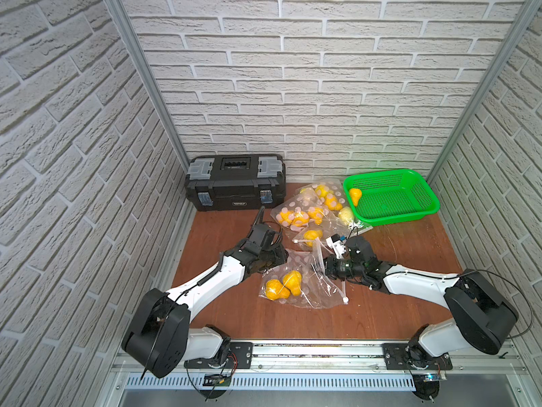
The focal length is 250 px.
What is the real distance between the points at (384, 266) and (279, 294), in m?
0.37
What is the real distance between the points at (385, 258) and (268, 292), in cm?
47.5
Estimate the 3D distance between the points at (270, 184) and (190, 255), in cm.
42.6
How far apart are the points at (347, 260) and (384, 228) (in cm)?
38.0
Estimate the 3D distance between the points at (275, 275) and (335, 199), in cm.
41.1
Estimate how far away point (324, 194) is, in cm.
110.5
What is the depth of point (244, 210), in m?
1.10
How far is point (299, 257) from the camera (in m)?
0.94
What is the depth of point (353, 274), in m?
0.74
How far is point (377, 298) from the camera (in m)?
0.87
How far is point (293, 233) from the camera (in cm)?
101.4
